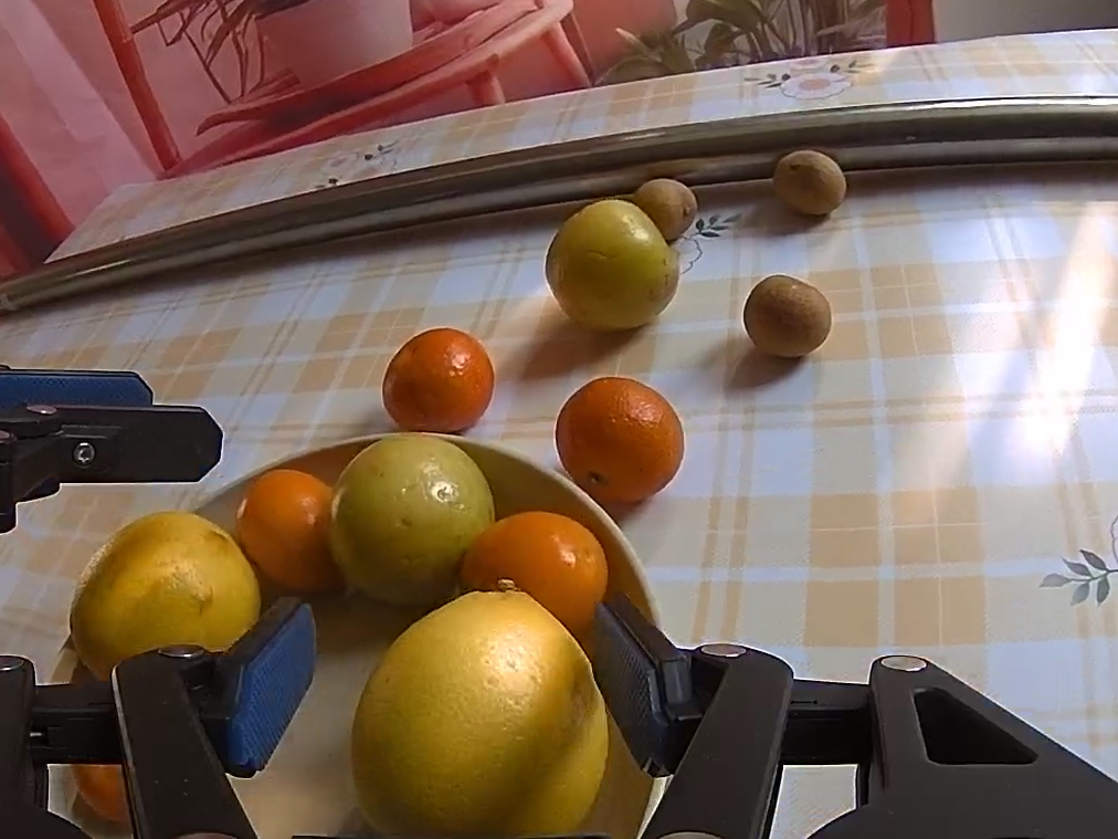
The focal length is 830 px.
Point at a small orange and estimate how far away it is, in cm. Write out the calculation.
Position in the image: (442, 371)
Endpoints: (383, 380), (494, 380)
Size in the image = 494 - 383 = 111 px
Physical size ≈ 3.8 cm
Distance from the camera = focal length * physical size / size in the image = 830 * 3.8 / 111 = 28.4 cm
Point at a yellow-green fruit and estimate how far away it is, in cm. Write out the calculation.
Position in the image: (608, 266)
Endpoints: (573, 215), (647, 323)
Size in the image = sqrt((647 - 573)^2 + (323 - 215)^2) = 131 px
Physical size ≈ 4.5 cm
Distance from the camera = focal length * physical size / size in the image = 830 * 4.5 / 131 = 28.5 cm
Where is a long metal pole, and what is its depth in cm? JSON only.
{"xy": [1037, 127], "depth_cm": 25.7}
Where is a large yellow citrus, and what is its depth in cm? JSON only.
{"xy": [171, 581], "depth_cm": 21.9}
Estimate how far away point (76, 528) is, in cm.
33.8
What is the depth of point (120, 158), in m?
0.701
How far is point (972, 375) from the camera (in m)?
0.222
